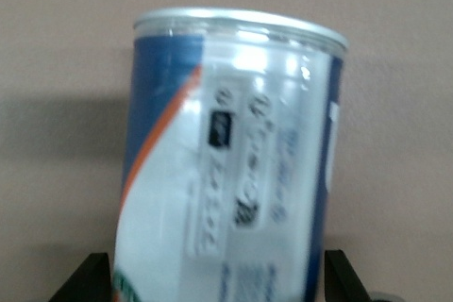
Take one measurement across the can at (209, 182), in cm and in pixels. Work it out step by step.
Actual span ≈ 6.5 cm
Endpoints: (123, 175), (327, 193)
Span in the image = √((327 - 123)² + (193 - 175)²) = 205 px
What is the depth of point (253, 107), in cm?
10.1
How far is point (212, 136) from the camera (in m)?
0.100
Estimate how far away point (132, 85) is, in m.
0.112
